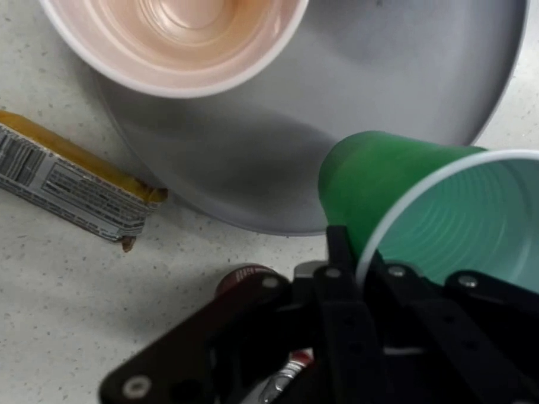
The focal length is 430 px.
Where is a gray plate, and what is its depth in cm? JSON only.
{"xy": [392, 65], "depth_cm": 28.0}
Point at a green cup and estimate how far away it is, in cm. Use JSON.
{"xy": [455, 207], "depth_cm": 20.6}
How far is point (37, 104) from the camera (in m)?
0.262
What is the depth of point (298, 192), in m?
0.302
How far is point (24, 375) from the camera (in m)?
0.328
